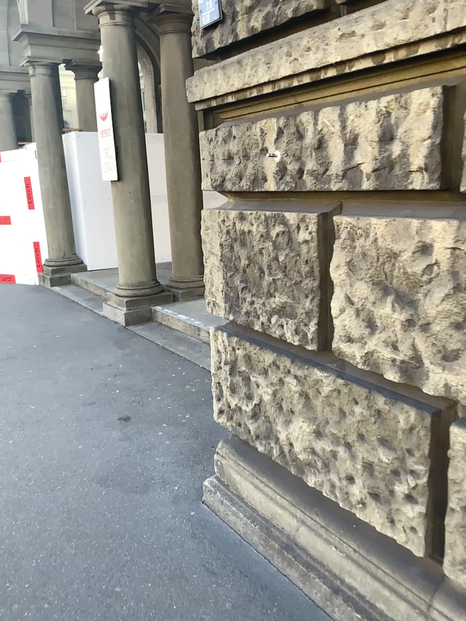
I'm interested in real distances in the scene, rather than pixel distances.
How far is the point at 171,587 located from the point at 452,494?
3.82 feet

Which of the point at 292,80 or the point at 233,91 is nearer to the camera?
the point at 292,80

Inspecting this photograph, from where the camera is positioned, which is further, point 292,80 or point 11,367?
point 11,367

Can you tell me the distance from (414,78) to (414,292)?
542 mm

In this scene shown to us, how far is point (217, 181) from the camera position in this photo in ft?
7.07

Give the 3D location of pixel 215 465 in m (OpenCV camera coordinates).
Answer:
(-0.08, 0.72, 2.55)

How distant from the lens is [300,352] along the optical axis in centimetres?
190

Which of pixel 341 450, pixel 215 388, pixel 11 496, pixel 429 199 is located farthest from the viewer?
pixel 11 496

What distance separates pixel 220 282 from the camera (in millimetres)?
2247

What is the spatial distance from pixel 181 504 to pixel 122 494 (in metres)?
0.32

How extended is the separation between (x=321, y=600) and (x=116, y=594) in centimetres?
75

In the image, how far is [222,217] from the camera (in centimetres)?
218

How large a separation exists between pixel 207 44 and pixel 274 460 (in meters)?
1.63

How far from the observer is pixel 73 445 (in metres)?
3.26

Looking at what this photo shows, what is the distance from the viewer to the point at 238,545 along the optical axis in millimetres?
2252

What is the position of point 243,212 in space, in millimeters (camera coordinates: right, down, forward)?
(40, -368, 2054)

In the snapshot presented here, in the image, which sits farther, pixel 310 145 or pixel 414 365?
pixel 310 145

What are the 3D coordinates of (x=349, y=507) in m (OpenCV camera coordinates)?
(0.37, 0.63, 1.75)

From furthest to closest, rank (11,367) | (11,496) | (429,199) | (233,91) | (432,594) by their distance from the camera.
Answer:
(11,367) → (11,496) → (233,91) → (432,594) → (429,199)

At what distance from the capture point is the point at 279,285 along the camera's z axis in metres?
1.92

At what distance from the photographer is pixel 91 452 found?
10.3ft

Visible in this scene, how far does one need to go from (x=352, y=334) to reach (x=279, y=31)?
1001 millimetres

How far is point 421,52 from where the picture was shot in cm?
128
